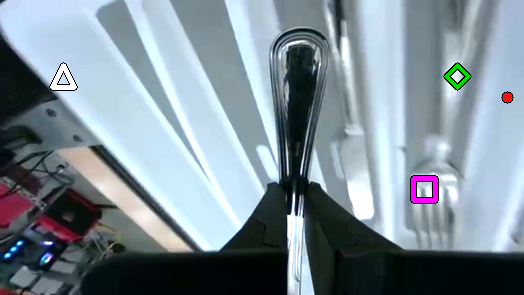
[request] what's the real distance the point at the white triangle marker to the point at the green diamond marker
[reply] About 24.3 cm.
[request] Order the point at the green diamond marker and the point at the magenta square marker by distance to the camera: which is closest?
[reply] The point at the green diamond marker.
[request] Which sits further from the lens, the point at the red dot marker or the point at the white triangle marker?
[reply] The point at the white triangle marker.
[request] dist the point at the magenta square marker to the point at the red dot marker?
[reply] About 7.4 cm.
